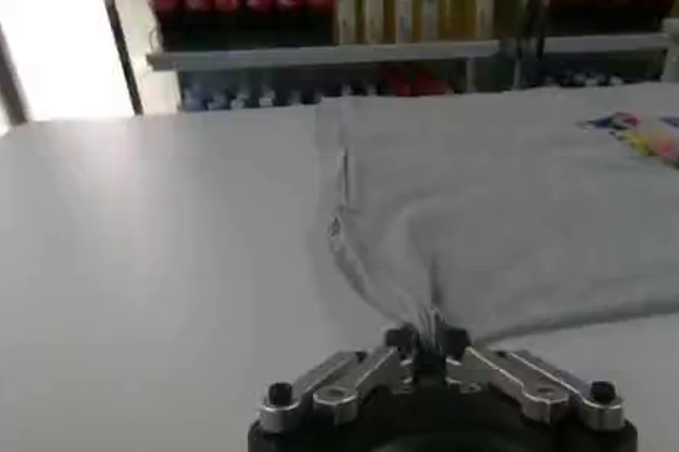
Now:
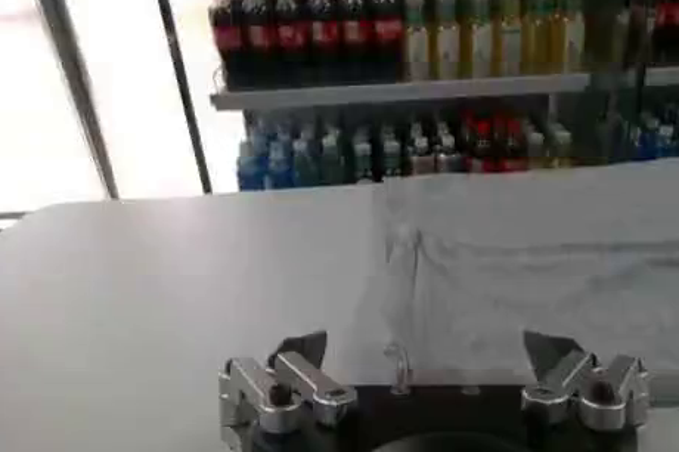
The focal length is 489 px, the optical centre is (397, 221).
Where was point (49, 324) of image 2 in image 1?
[69, 186]
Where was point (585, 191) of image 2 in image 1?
[473, 107]
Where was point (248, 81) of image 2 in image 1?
[183, 43]
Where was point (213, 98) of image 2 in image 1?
[149, 57]
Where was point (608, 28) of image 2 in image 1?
[513, 2]
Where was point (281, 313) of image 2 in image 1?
[249, 173]
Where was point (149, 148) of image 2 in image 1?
[76, 116]
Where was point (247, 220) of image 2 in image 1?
[211, 128]
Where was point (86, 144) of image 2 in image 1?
[5, 110]
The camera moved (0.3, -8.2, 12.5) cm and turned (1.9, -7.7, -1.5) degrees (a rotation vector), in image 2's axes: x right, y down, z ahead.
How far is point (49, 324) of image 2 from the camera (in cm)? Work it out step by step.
In image 1: (69, 186)
Lens distortion: small
Corrected for the turn = (69, 186) rotated by (-1.9, 7.7, 1.5) degrees = (158, 197)
Parallax in y = 197 - 324 = -127 px
Pixels from centre = 197 - 221 = -24 px
Depth = (focal length · move down - pixels from centre · move ahead) / parallax = (489 · (-8.2) - (-24) · 12.5) / (-127) = (-4009.8 - (-300)) / (-127) = -3709.8 / (-127) = 29.2 cm
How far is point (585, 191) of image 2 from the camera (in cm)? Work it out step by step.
In image 1: (473, 107)
Lens distortion: small
Corrected for the turn = (473, 107) rotated by (-1.9, 7.7, 1.5) degrees = (544, 124)
Parallax in y = 124 - 191 = -67 px
Pixels from centre = 124 - 221 = -97 px
Depth = (focal length · move down - pixels from centre · move ahead) / parallax = (489 · (-8.2) - (-97) · 12.5) / (-67) = (-4009.8 - (-1212.5)) / (-67) = -2797.3 / (-67) = 41.8 cm
